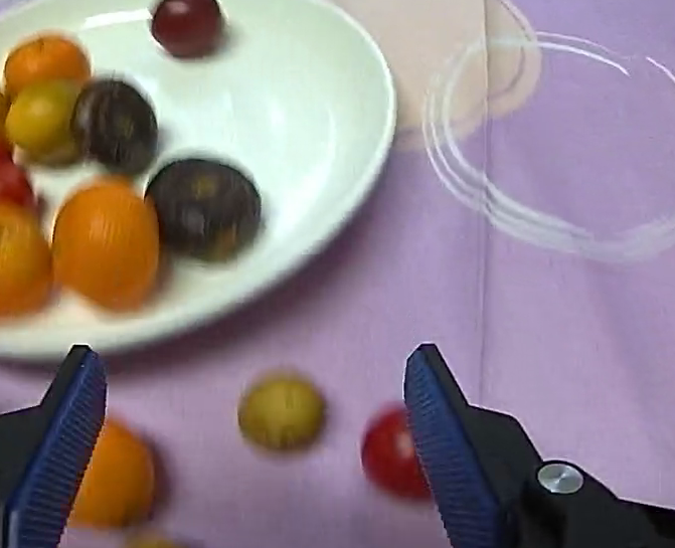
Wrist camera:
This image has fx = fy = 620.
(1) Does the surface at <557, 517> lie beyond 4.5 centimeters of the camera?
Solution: Yes
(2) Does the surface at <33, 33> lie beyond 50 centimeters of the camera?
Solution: No
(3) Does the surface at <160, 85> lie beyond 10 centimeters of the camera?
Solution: Yes
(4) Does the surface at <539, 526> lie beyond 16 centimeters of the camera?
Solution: No
